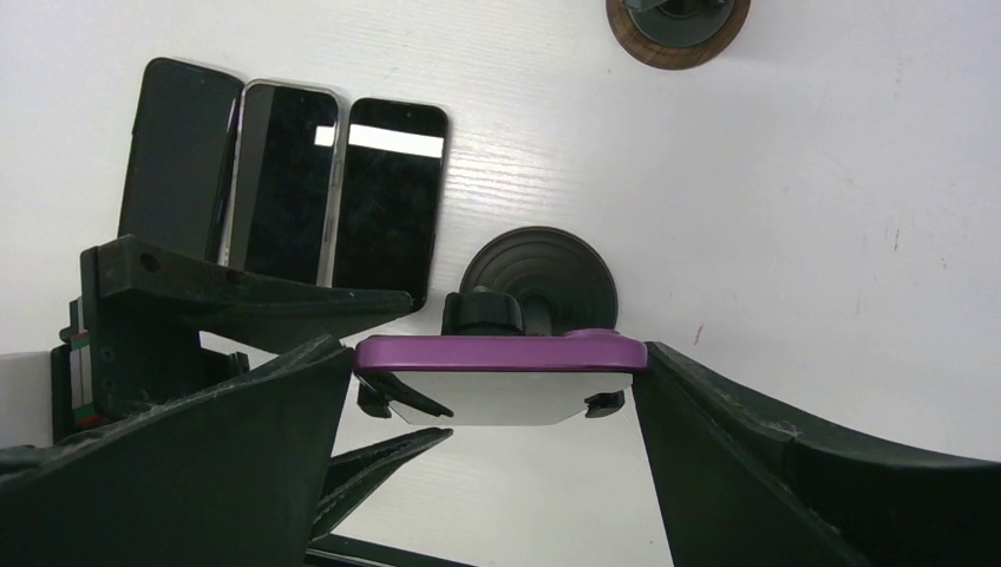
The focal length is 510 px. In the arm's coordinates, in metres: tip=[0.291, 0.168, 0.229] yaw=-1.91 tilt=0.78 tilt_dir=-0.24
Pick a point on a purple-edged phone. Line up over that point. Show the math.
Purple-edged phone: pixel (498, 380)
Spot straight below the gripper: (488, 343)
Offset right in the picture ≈ 0.005 m
Offset up in the picture ≈ -0.002 m
Picture right, in the arm's axes = (cos(yaw), sin(yaw)) = (cos(-1.91), sin(-1.91)) = (-0.333, -0.943)
Picture up, in the arm's axes = (-sin(yaw), cos(yaw)) = (0.943, -0.333)
Move = offset right · picture right + offset up · picture up = 0.005 · (-0.333, -0.943) + (-0.002) · (0.943, -0.333) = (-0.004, -0.004) m
Target = tip + move = (0.291, 0.168) + (-0.004, -0.004) = (0.287, 0.164) m
Distance to move = √((-0.004)² + (-0.004)²) = 0.006 m
Already lined up (within 0.02 m)? 0.006 < 0.02, so yes
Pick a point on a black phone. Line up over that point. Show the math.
Black phone: pixel (276, 247)
Spot straight below the gripper: (488, 343)
Offset right in the picture ≈ -0.178 m
Offset up in the picture ≈ 0.019 m
Picture right, in the arm's axes = (cos(yaw), sin(yaw)) = (cos(-1.91), sin(-1.91)) = (-0.333, -0.943)
Picture up, in the arm's axes = (-sin(yaw), cos(yaw)) = (0.943, -0.333)
Move = offset right · picture right + offset up · picture up = -0.178 · (-0.333, -0.943) + 0.019 · (0.943, -0.333) = (0.077, 0.162) m
Target = tip + move = (0.291, 0.168) + (0.077, 0.162) = (0.368, 0.330) m
Distance to move = √(0.077² + 0.162²) = 0.179 m
Already lined up (within 0.02 m)? 0.179 ≥ 0.02, so no
